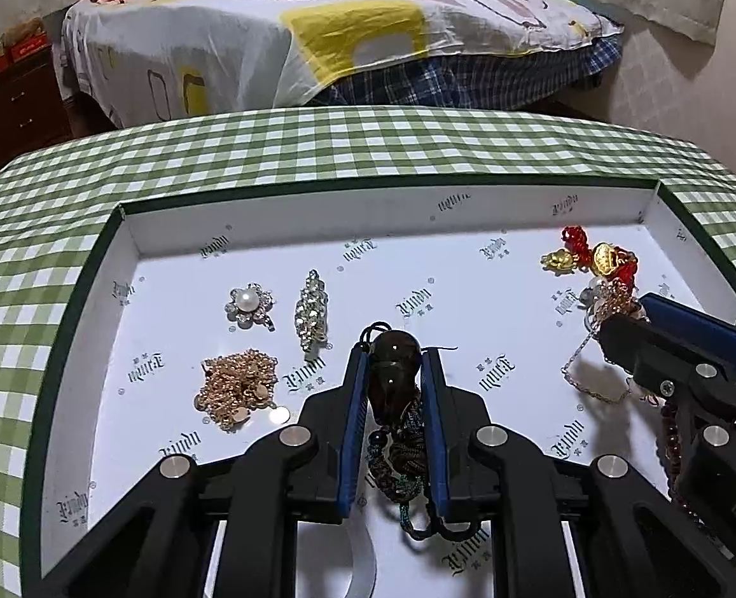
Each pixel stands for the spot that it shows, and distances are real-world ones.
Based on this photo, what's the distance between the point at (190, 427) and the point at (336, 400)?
7.7 centimeters
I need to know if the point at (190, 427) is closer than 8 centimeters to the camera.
no
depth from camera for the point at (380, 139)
30.8 centimeters
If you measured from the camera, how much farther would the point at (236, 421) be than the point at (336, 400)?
4.2 centimeters
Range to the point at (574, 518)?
6.4 centimeters
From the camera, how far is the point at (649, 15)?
85.8 centimeters
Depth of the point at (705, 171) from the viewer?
31.8 centimeters
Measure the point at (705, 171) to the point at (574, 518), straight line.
47.9 centimeters
